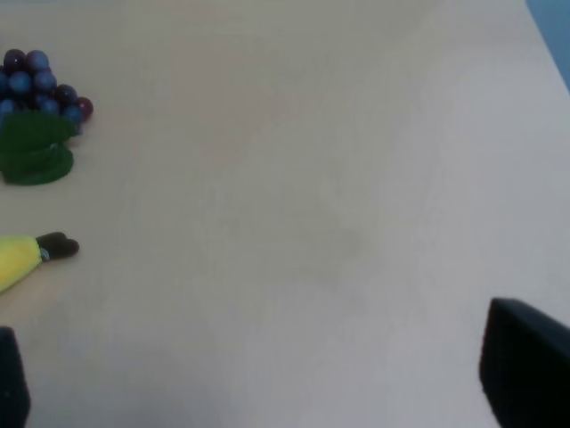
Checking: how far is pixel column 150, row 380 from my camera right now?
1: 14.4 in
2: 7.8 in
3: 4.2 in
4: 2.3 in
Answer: 1
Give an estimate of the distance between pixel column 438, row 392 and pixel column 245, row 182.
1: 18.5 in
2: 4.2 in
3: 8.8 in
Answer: 3
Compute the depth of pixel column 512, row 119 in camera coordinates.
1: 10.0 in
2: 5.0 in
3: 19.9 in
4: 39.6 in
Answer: 3
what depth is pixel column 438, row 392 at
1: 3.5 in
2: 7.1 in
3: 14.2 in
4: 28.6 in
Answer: 3
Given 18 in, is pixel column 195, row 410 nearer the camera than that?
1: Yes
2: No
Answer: 1
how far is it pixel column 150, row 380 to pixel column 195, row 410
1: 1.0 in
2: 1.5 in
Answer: 2
